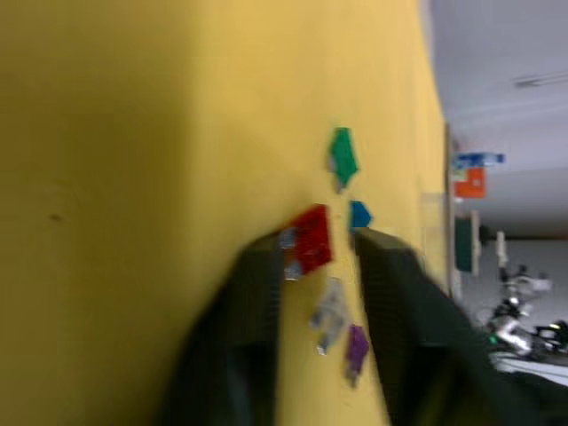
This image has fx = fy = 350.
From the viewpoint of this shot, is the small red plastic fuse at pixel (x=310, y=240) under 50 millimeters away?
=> no
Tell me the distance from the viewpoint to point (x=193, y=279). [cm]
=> 6.6 centimeters
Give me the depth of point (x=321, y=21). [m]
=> 0.123 meters
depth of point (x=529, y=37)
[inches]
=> 35.4 inches
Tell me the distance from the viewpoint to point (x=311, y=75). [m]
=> 0.115 meters
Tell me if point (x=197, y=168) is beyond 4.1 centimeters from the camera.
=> yes
